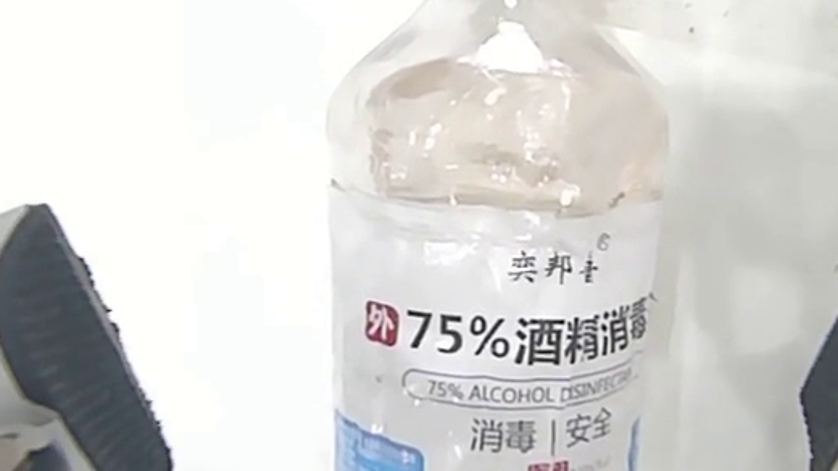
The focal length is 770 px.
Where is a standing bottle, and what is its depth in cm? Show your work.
Position in the image: (495, 342)
Edges: (329, 265), (660, 264)
Apparent span = sqrt((660 - 329)^2 + (265 - 264)^2) = 331 px
Physical span: about 6.1 cm
Distance from the camera = focal length * physical span / apparent span = 770 * 6.1 / 331 = 14.2 cm
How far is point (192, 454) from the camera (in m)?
0.226
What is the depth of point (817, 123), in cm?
16.8
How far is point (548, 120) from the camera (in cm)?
13.0
